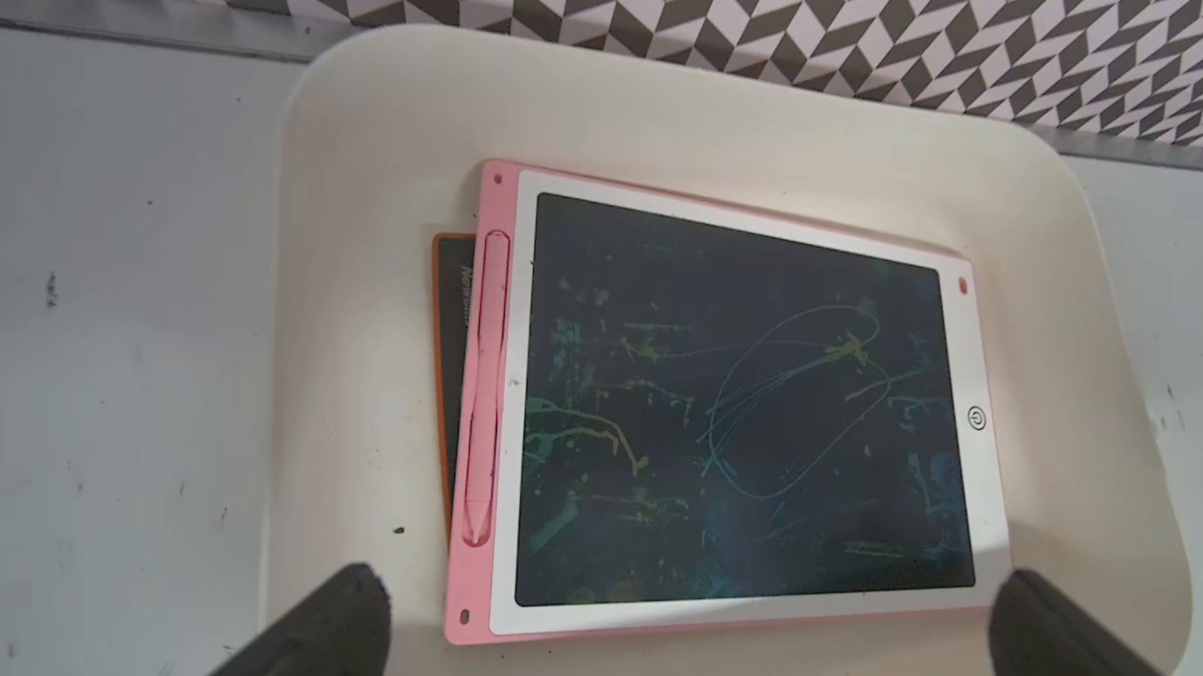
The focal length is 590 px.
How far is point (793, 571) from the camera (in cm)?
27.1
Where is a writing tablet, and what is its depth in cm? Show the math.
Position in the image: (727, 452)
Edges: (725, 623), (753, 211)
Size in pixels = √((753 − 725)² + (623 − 211)²) = 413 px
True size ≈ 18.6 cm
Distance from the camera = focal length × true size / size in pixels = 590 × 18.6 / 413 = 26.6 cm
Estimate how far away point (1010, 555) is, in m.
0.32
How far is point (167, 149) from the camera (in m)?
0.26
